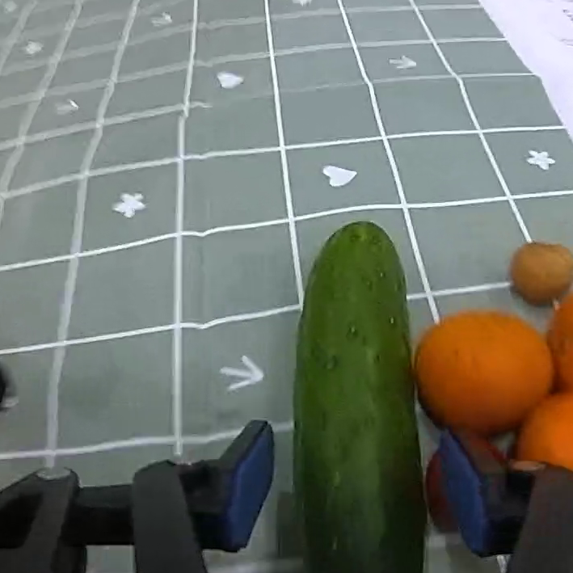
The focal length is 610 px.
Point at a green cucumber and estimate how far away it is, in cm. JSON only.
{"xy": [360, 501], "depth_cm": 13.9}
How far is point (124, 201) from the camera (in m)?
0.268
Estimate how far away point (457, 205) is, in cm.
26.7
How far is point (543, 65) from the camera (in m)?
0.340
